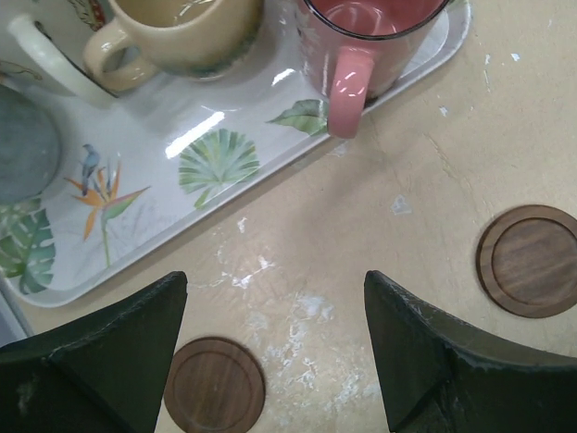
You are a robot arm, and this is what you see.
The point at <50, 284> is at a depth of 0.32 meters.
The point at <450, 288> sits 0.29 meters from the camera.
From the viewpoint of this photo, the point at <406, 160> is 0.30 meters away.
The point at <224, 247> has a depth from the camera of 0.31 meters.
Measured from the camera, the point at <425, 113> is 0.29 meters away.
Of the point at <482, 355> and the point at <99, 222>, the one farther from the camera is the point at <99, 222>.
